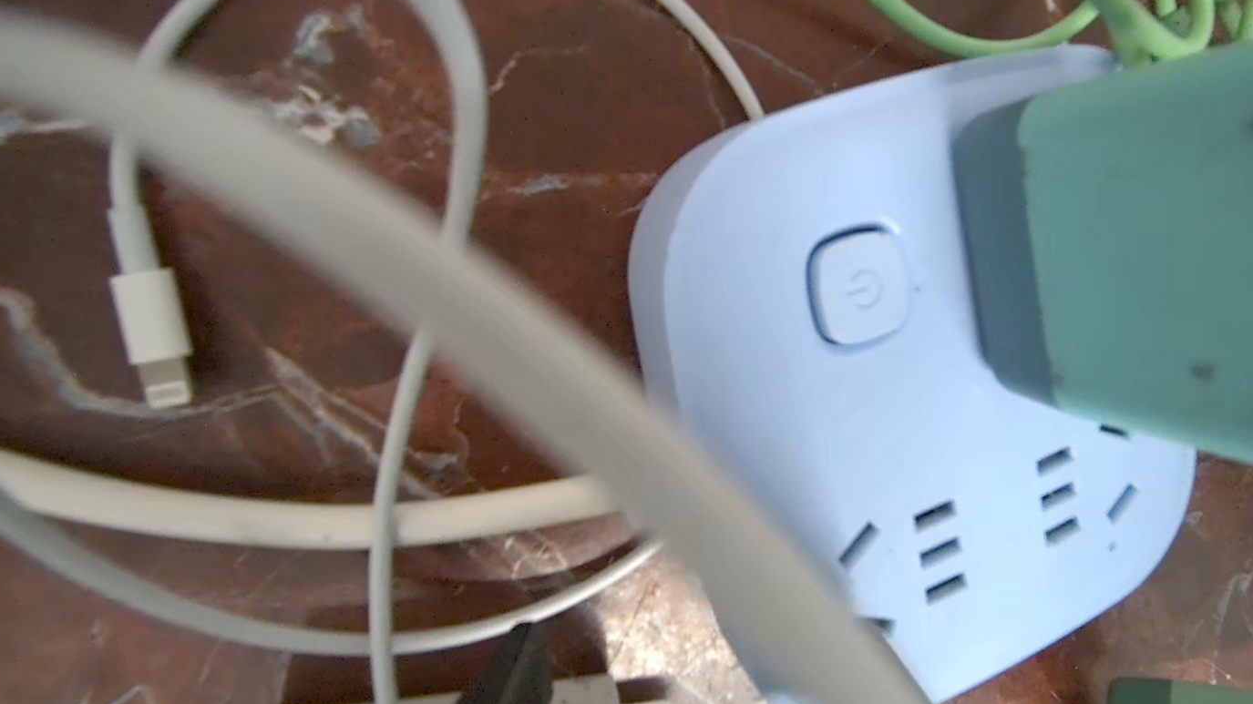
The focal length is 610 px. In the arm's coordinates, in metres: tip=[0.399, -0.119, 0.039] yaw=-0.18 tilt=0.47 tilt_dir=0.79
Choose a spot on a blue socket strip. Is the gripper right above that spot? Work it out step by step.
Blue socket strip: pixel (894, 430)
Going straight down, the gripper lands at: (649, 571)
Error right in the image ~ 0.032 m
Error up in the image ~ 0.033 m
Image right, in the arm's axes = (cos(yaw), sin(yaw)) = (cos(-0.18), sin(-0.18)) = (0.984, -0.179)
Image up, in the arm's axes = (-sin(yaw), cos(yaw)) = (0.179, 0.984)
Move = error right * image right + error up * image up = 0.032 * (0.984, -0.179) + 0.033 * (0.179, 0.984) = (0.037, 0.027) m
Goal = tip + move = (0.399, -0.119) + (0.037, 0.027) = (0.436, -0.092) m
Length of the move = sqrt(0.037**2 + 0.027**2) = 0.046 m
Lined up (within 0.02 m)? 0.046 >= 0.02, so no
